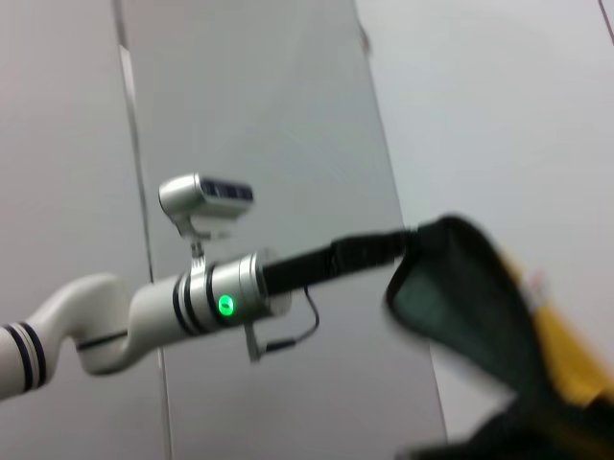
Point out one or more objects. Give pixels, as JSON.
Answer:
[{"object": "towel", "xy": [461, 308]}]

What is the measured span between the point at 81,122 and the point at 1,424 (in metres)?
0.375

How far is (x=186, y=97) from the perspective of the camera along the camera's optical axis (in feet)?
2.702

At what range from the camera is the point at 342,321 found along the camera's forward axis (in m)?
0.845

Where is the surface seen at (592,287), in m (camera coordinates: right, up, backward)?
(0.328, -0.065, -0.688)

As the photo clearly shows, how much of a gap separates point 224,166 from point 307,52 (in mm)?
241

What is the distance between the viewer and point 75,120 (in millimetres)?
758

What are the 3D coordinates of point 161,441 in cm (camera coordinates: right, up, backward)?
(-18.0, -25.0, -69.6)

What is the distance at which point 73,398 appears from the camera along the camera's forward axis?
672 mm

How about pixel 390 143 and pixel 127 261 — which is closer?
pixel 127 261

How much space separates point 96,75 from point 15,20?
117 millimetres

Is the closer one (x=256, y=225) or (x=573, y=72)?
(x=573, y=72)

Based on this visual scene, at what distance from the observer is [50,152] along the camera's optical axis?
2.423 feet

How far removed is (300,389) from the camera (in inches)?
30.81

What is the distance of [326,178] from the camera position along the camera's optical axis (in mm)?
898

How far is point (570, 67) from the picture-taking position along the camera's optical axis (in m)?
0.665

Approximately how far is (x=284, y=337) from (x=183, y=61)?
41.5 cm
